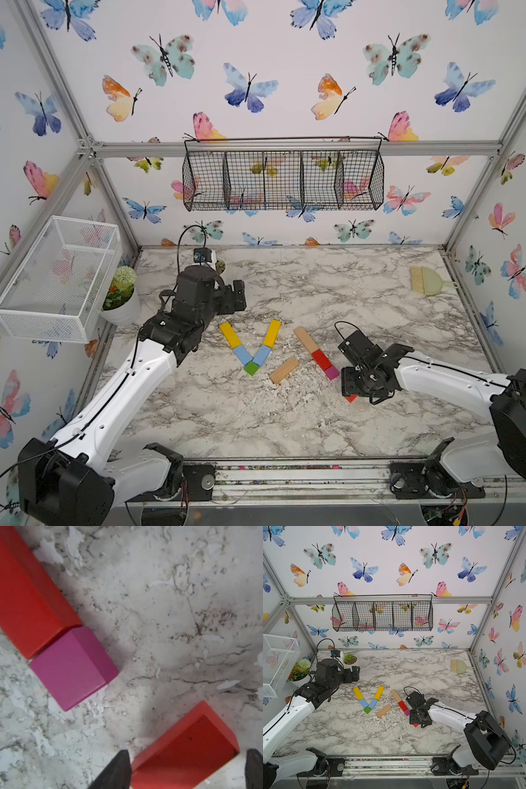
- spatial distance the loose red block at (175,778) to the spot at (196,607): 8.7 cm.
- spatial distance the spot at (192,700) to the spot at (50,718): 9.0 cm.
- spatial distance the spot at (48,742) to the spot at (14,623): 7.5 cm.
